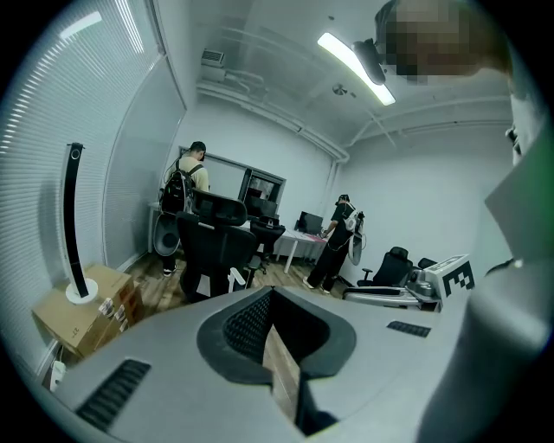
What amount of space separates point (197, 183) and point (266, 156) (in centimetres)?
164.4

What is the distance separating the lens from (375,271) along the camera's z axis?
1971 mm

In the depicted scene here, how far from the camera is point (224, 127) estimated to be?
2047 millimetres

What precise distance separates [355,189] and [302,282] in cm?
231.9

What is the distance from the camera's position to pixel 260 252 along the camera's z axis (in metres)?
2.052

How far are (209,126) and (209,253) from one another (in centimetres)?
242.5

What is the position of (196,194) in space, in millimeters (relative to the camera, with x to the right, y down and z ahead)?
(-406, -142, 621)

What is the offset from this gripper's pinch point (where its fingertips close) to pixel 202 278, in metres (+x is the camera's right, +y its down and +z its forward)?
(-0.478, 0.318, 0.640)

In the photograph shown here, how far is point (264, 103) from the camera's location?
184.8 cm

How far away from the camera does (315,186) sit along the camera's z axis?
2.973 m

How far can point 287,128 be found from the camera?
96.11 inches

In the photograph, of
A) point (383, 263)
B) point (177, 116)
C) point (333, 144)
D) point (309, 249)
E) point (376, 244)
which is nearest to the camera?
point (177, 116)

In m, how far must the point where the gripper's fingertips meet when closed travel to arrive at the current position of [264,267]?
2.298

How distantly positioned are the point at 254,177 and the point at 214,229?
220.3 cm

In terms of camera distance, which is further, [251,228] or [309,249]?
[309,249]

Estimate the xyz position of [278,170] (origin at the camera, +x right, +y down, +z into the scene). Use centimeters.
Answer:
(8.1, -106.3, 259.4)

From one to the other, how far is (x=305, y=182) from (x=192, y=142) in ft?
8.028

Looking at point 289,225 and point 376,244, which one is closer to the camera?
point 376,244

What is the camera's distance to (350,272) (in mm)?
2429

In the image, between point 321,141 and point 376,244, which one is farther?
point 321,141

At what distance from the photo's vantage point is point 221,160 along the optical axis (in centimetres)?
227.7

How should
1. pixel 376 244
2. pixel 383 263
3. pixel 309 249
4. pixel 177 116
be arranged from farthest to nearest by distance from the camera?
pixel 309 249 → pixel 376 244 → pixel 383 263 → pixel 177 116

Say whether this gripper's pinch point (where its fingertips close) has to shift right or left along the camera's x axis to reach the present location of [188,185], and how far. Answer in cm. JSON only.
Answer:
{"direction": "left", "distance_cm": 84.8}

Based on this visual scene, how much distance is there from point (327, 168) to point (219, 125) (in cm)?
259.7

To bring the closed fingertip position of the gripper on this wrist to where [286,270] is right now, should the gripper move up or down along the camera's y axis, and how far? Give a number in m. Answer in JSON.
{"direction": "down", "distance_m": 0.885}

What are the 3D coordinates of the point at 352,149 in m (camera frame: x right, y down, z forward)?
(2.019, -1.863, 2.826)

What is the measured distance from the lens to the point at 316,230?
9.629 feet
